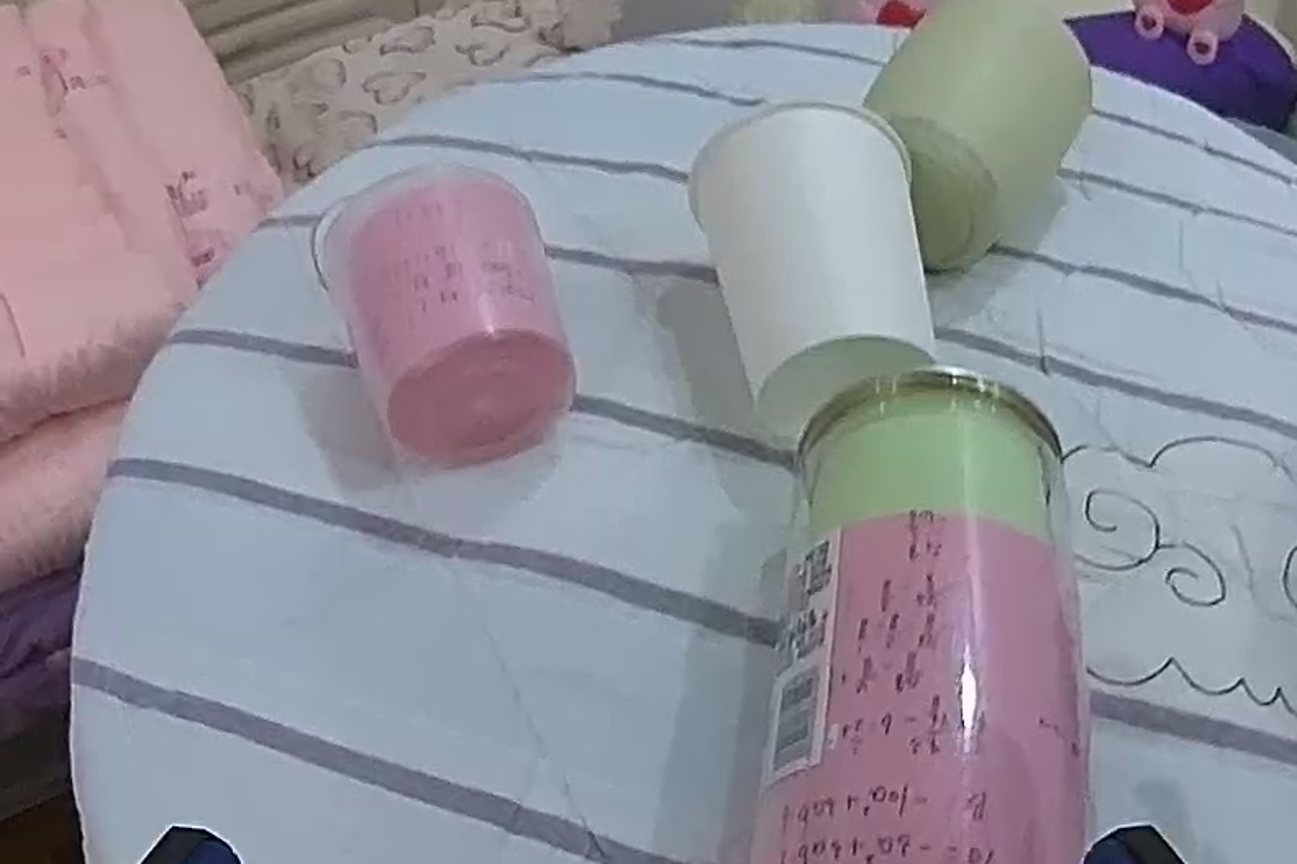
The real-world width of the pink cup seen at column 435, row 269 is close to 5.8 centimeters.
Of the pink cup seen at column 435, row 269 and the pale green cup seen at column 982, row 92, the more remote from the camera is the pale green cup.
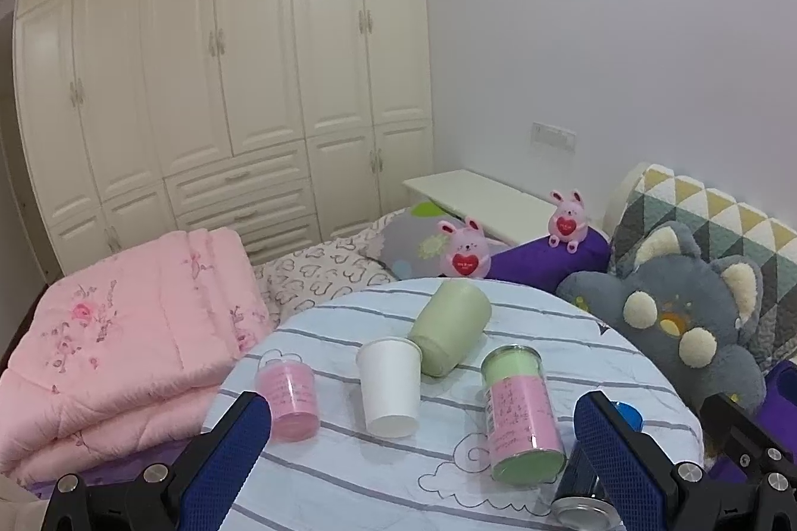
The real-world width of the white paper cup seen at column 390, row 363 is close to 5.8 centimeters.
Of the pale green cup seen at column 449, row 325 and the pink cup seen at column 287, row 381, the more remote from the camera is the pale green cup.
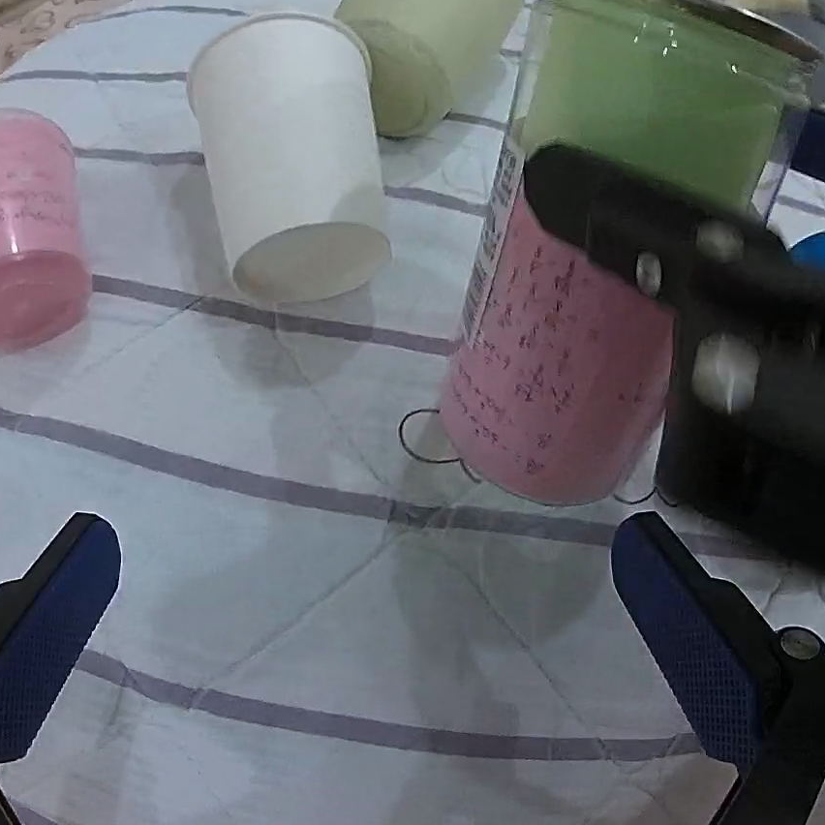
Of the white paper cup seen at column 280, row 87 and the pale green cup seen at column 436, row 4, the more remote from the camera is the pale green cup.
